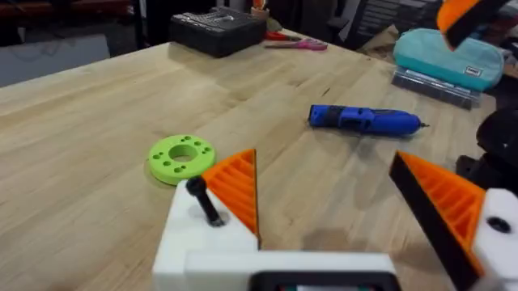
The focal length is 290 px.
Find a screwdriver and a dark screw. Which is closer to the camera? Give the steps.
Screwdriver: pixel (362, 120), depth ≈ 52.0 cm
Dark screw: pixel (204, 200), depth ≈ 12.7 cm
Comparison: 12.7 < 52.0
Answer: dark screw
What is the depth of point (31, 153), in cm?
38.7
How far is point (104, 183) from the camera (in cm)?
36.6
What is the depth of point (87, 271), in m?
0.278
